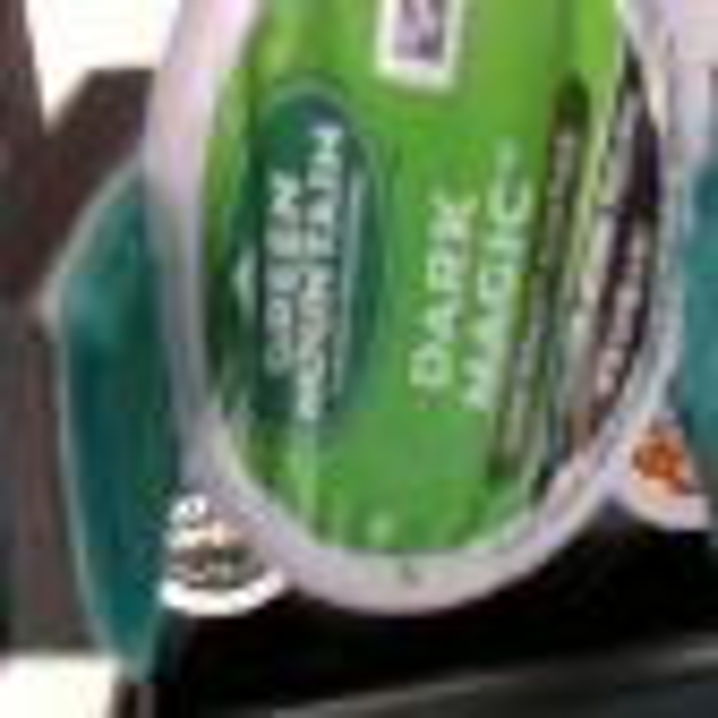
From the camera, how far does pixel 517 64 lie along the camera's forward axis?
7.7 centimetres

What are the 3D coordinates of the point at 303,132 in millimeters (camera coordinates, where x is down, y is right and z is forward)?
(-28, -7, 77)

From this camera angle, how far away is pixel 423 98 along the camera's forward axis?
0.077 meters

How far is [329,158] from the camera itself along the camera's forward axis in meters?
0.079

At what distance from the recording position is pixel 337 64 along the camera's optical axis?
0.074 m

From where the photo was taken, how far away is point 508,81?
78 millimetres

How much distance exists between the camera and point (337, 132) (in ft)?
0.255

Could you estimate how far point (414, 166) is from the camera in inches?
3.19

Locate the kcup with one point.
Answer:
[388, 277]

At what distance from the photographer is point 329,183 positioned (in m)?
0.081
